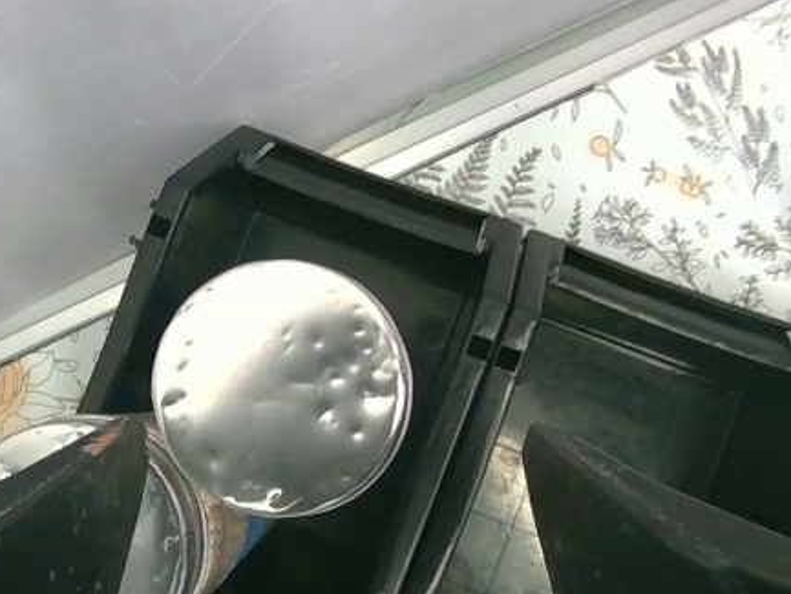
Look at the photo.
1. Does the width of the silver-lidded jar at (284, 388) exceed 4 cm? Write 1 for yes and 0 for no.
1
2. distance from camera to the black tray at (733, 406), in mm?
291 mm
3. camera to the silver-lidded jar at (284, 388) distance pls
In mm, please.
156 mm
